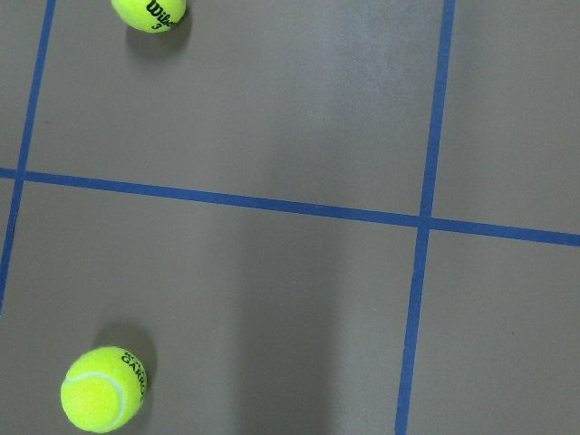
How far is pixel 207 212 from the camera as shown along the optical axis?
39.7 cm

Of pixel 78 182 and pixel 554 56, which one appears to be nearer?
pixel 554 56

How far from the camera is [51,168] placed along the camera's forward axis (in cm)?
42.3

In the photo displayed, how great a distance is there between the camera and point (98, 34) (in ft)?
1.40

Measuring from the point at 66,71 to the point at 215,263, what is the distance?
253 millimetres

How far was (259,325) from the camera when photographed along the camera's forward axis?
0.38 meters

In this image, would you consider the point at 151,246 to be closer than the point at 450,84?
No

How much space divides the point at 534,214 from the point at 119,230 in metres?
0.38

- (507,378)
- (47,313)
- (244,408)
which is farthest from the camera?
(47,313)

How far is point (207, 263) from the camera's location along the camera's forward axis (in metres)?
0.39

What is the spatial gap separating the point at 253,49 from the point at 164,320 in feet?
0.89

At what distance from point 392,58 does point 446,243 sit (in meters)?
0.17

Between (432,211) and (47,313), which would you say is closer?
(432,211)

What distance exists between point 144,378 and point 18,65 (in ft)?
1.14

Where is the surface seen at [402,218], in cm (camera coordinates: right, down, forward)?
(10.0, 0.3, 37.1)

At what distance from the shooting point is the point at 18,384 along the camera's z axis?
41.2 centimetres

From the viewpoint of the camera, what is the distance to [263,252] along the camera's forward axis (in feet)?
1.27

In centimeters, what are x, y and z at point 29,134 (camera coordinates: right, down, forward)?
(-26.9, -8.4, 43.0)

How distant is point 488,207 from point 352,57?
18.1 cm

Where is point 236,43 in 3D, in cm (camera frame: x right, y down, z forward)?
(-5.1, -16.6, 40.4)

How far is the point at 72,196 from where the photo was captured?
16.45 inches

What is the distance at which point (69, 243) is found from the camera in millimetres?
415

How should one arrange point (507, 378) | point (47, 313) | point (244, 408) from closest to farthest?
point (507, 378)
point (244, 408)
point (47, 313)
